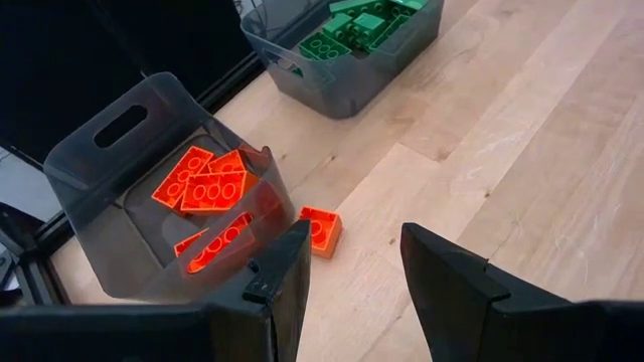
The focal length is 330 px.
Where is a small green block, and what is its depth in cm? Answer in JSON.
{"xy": [320, 48], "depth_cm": 35.3}
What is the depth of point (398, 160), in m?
0.294
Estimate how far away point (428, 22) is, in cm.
33.0
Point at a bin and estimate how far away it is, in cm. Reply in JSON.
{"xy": [108, 165], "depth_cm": 32.6}
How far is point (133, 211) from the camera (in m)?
0.334
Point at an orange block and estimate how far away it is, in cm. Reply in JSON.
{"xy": [168, 192], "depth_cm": 30.1}
